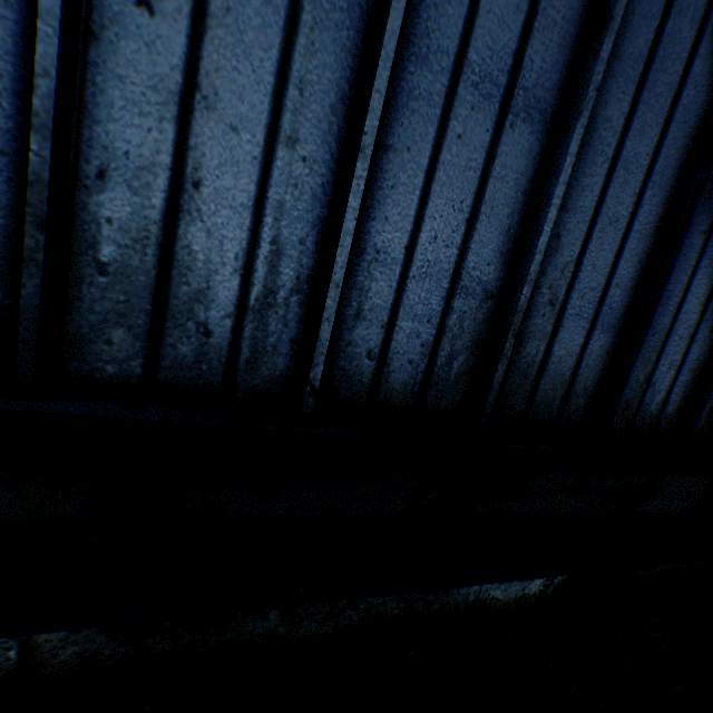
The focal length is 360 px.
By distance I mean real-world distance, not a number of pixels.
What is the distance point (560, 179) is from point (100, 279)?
2.94 m

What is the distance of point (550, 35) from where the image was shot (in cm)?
231

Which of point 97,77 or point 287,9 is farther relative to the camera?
point 287,9

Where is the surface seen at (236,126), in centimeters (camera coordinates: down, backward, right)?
(-121, -188, -63)

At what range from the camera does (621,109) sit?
2.63 metres

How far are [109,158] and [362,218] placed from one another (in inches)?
52.6

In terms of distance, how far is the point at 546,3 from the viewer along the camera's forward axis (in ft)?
7.38

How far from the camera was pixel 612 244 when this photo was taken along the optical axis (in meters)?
2.95

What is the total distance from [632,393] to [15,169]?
16.0 ft

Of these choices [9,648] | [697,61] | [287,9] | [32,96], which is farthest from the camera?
[697,61]

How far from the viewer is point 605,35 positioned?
2314 millimetres

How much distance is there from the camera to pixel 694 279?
340 cm

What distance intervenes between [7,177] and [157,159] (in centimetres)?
64

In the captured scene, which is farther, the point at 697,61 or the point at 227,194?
the point at 697,61

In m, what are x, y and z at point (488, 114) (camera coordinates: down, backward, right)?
(-1.57, -2.31, 0.86)

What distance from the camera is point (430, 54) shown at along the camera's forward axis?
82.7 inches

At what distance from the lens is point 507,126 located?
2375mm

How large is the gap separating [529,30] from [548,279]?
1.61 metres

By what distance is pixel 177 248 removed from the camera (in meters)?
1.93

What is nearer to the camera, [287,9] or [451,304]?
[287,9]

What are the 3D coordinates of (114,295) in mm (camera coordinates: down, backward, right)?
(-322, -1893, -1286)

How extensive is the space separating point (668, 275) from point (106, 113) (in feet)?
13.7

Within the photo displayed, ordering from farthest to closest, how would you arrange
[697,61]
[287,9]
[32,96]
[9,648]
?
[697,61] → [9,648] → [287,9] → [32,96]
